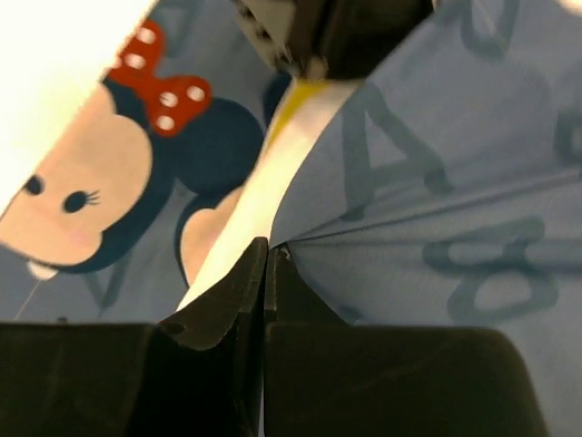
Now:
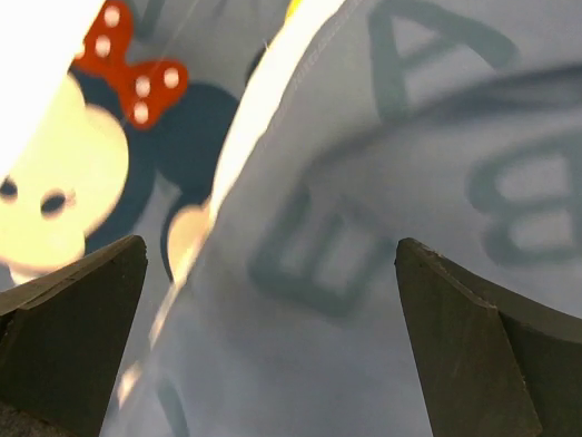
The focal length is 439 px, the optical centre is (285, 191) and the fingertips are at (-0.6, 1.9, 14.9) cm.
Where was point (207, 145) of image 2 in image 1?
[223, 155]
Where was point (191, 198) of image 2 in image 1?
[207, 202]
